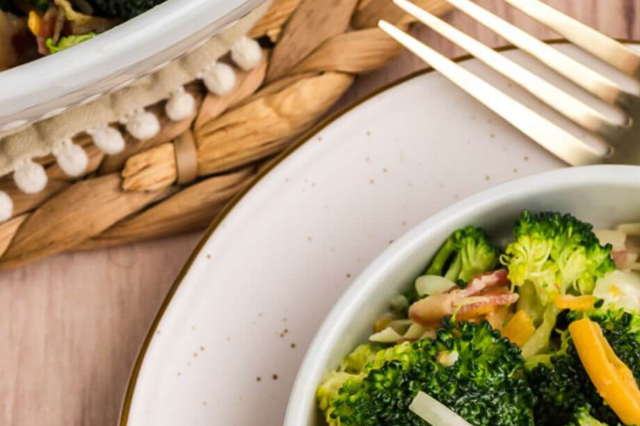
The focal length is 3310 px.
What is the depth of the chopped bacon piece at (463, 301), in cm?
73.5
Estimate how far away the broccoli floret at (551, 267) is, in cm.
73.3
